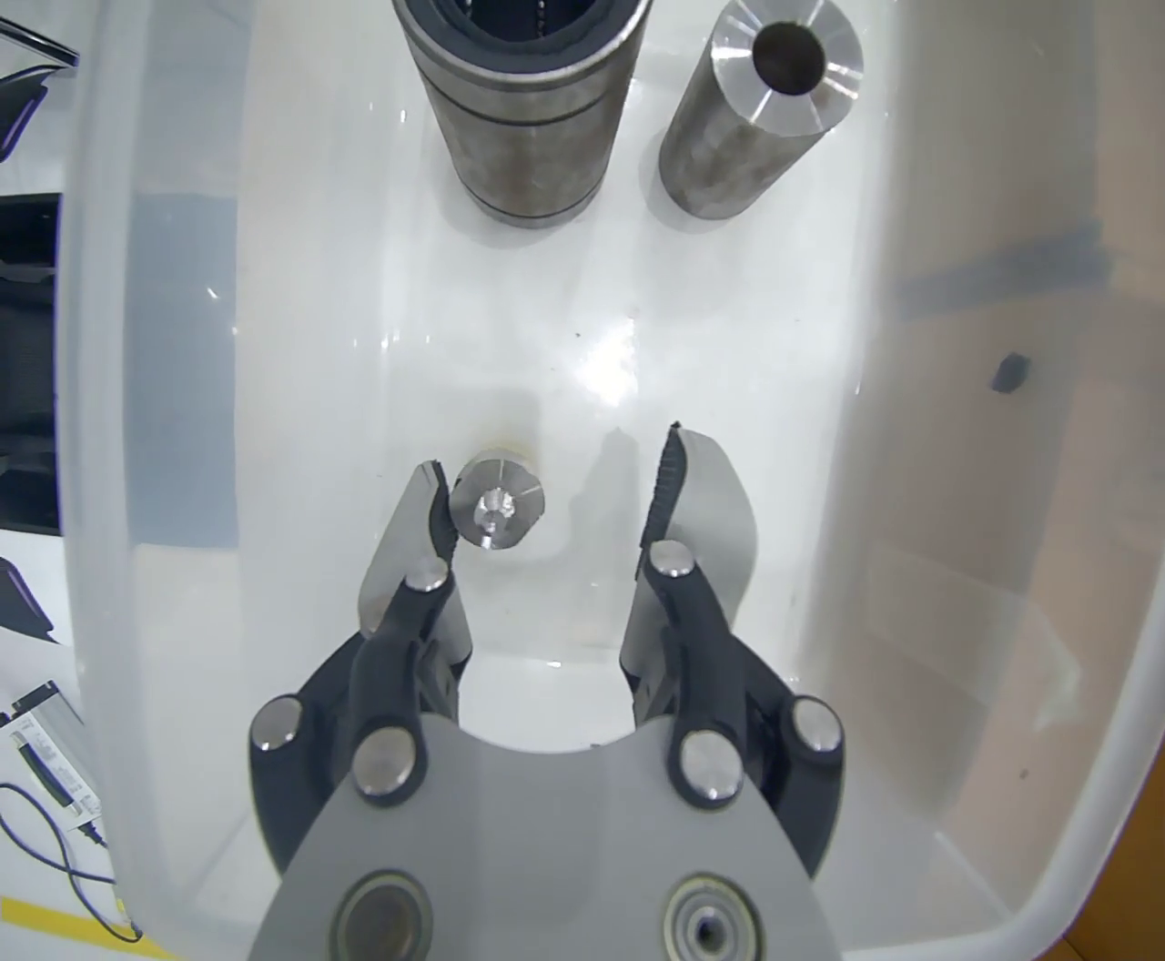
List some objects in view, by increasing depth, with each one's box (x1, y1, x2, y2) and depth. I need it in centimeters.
1. hollow metal cylinder: [394, 0, 651, 228]; 8.0 cm
2. small metal cylinder: [659, 0, 864, 219]; 10.0 cm

